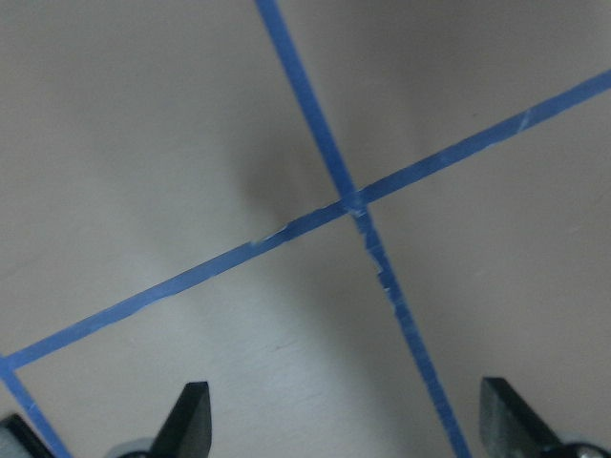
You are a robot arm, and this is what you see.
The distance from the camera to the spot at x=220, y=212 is 259 millimetres.
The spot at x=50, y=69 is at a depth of 236 millimetres.
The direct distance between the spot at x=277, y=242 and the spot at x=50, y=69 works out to 155 millimetres.
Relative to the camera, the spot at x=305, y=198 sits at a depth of 258 millimetres.
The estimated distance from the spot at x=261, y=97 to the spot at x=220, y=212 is 69 millimetres.
